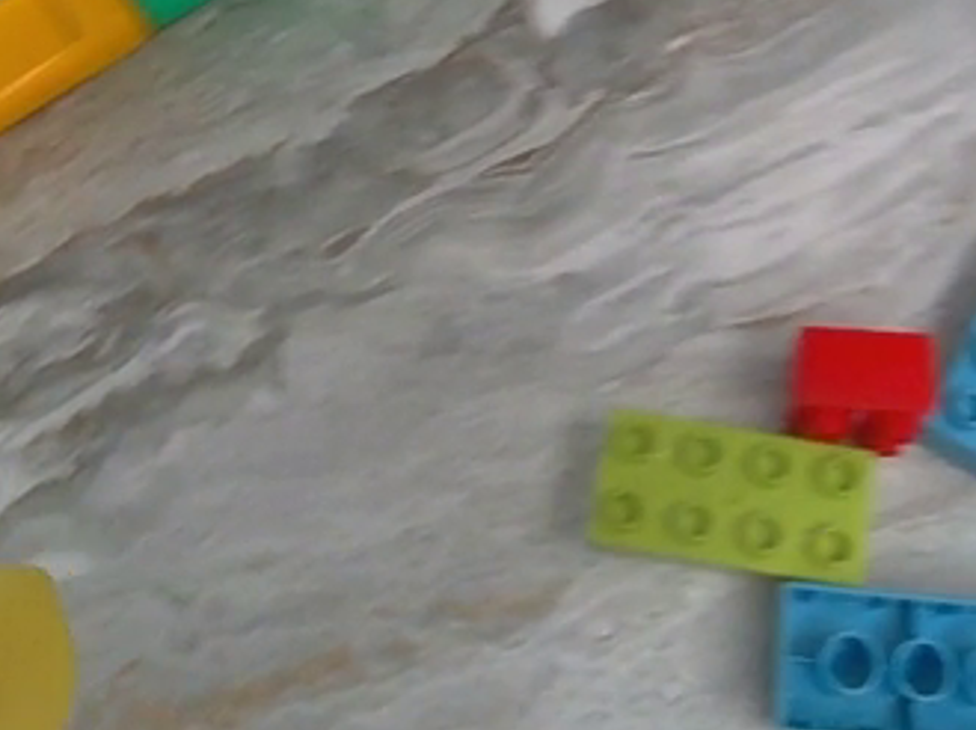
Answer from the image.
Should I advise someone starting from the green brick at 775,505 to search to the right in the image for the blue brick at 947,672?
yes

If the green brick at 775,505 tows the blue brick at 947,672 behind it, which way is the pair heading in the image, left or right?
left

